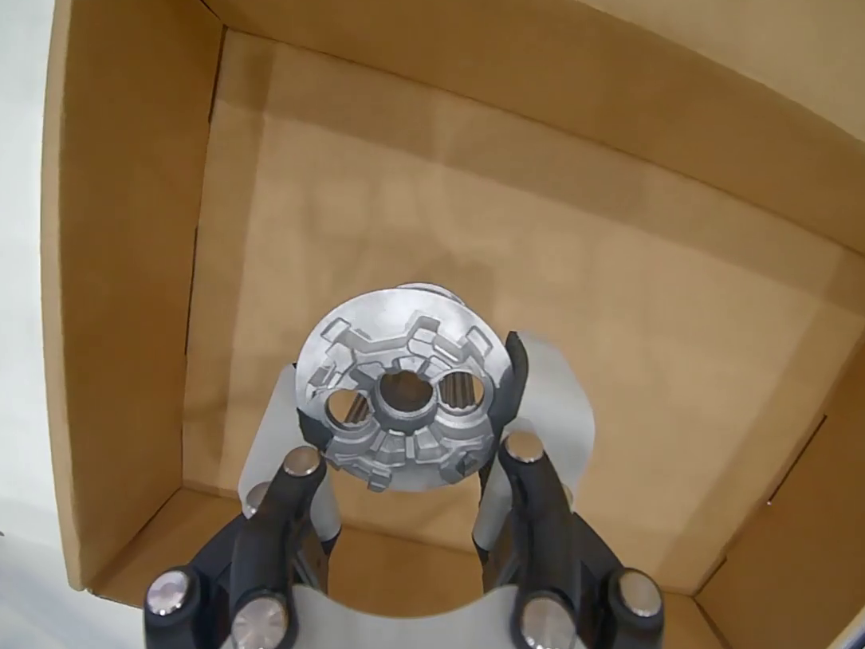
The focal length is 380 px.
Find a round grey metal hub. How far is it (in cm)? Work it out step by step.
Location: (414, 354)
Endpoints: (356, 297), (458, 480)
Apparent span = √((458 - 356)² + (480 - 297)²) = 210 px
True span ≈ 6.0 cm
Distance = focal length × true span / apparent span = 380 × 6.0 / 210 = 10.9 cm
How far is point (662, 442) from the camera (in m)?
0.206
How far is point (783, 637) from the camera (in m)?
0.172
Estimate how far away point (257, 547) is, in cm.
6.8
